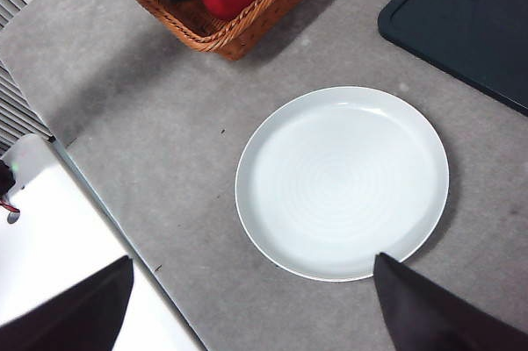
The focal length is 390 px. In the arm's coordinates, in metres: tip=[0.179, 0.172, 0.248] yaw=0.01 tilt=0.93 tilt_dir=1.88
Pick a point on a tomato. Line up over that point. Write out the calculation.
Tomato: pixel (226, 6)
Spot straight below the gripper: (358, 342)
Error right in the picture ≈ -0.101 m
Error up in the picture ≈ 0.355 m
Picture right, in the arm's axes = (cos(yaw), sin(yaw)) = (cos(0.01), sin(0.01)) = (1.000, 0.010)
Picture up, in the arm's axes = (-sin(yaw), cos(yaw)) = (-0.010, 1.000)
Move = error right × picture right + error up × picture up = -0.101 × (1.000, 0.010) + 0.355 × (-0.010, 1.000) = (-0.105, 0.354) m
Goal = tip + move = (0.179, 0.172) + (-0.105, 0.354) = (0.074, 0.526) m
Length of the move = √((-0.105)² + 0.354²) = 0.369 m
Lined up before the move (within 0.02 m)? 0.369 ≥ 0.02, so no
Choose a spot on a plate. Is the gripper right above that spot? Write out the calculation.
Plate: pixel (341, 177)
Spot straight below the gripper: (358, 342)
Error right in the picture ≈ 0.002 m
Error up in the picture ≈ 0.138 m
Picture right, in the arm's axes = (cos(yaw), sin(yaw)) = (cos(0.01), sin(0.01)) = (1.000, 0.010)
Picture up, in the arm's axes = (-sin(yaw), cos(yaw)) = (-0.010, 1.000)
Move = error right × picture right + error up × picture up = 0.002 × (1.000, 0.010) + 0.138 × (-0.010, 1.000) = (0.001, 0.138) m
Goal = tip + move = (0.179, 0.172) + (0.001, 0.138) = (0.180, 0.310) m
Length of the move = √(0.001² + 0.138²) = 0.138 m
Lined up (within 0.02 m)? 0.138 ≥ 0.02, so no
